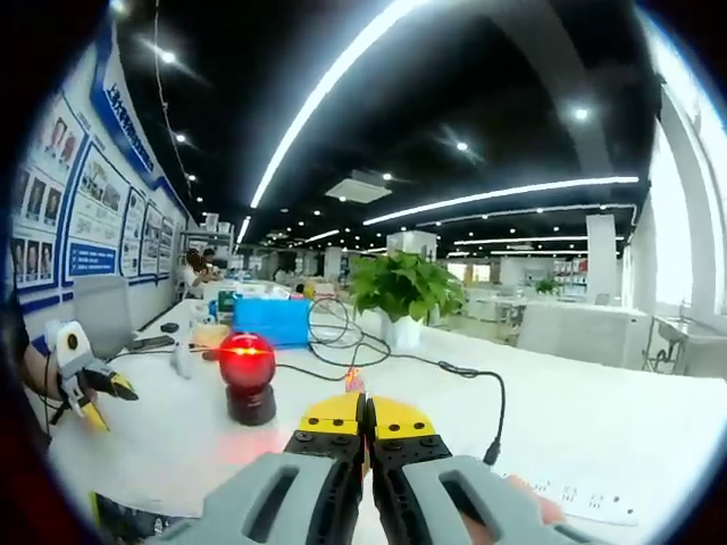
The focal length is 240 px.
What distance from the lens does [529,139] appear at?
215.1 cm

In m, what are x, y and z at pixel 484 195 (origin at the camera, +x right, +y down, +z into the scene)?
(1.862, -1.479, 3.719)

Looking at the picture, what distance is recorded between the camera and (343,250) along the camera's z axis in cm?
541.5

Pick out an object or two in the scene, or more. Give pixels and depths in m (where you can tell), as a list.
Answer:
- blue box (270,321): 0.614 m
- potted plant (403,301): 0.696 m
- black cable (456,369)
- packet (353,380)

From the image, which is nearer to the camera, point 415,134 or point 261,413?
point 261,413

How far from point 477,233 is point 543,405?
5.326m

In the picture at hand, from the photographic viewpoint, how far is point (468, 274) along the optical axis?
4.843 meters

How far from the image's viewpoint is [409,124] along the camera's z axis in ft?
8.024

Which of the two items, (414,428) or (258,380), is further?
(258,380)

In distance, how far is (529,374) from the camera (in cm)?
49.4

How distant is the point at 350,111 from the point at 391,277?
8.379 ft

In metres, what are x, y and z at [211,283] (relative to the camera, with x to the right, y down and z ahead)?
(-2.306, 0.034, 2.791)

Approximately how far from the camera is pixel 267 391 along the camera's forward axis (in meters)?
0.305

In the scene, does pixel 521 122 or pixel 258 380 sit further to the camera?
pixel 521 122

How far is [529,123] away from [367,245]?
4155 millimetres

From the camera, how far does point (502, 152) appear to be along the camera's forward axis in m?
2.598

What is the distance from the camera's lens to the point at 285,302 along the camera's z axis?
0.636 meters

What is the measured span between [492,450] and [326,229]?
5523 mm
